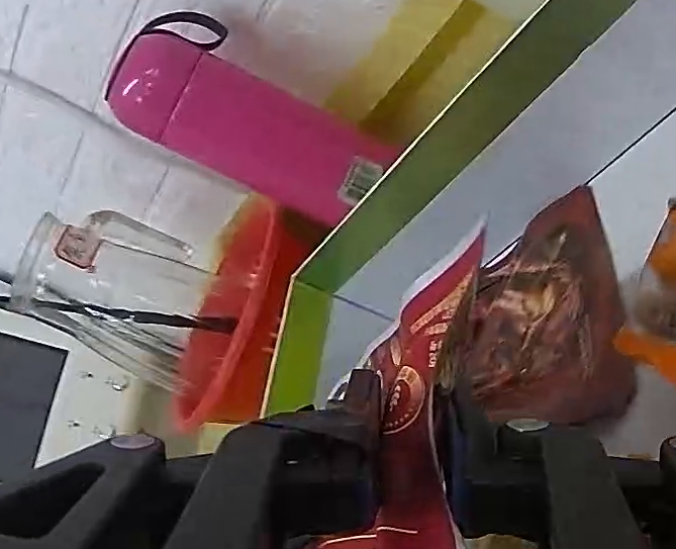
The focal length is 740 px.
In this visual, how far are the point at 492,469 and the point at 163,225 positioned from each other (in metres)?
0.595

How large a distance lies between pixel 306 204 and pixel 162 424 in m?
0.429

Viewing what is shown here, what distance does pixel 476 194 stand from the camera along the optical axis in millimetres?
309

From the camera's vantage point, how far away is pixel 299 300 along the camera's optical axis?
0.377m

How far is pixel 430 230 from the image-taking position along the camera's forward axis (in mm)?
333

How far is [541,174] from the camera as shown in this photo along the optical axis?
0.293 m

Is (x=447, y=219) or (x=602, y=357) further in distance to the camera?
(x=447, y=219)

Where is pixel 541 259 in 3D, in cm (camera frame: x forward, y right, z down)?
(29.2, 8.0, -0.5)

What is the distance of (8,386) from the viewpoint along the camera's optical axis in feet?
2.409

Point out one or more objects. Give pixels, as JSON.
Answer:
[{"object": "red nut packet", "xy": [408, 347]}]

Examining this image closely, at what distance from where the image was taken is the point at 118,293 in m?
0.530

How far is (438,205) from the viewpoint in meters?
0.319

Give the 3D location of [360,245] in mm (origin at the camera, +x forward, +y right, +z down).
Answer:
(352, 10, -14)

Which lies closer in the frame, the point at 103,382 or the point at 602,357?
the point at 602,357

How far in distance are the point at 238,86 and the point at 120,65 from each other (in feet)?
0.238

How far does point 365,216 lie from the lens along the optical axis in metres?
0.336

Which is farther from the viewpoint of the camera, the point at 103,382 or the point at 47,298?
the point at 103,382

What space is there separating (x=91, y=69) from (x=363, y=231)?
0.981ft
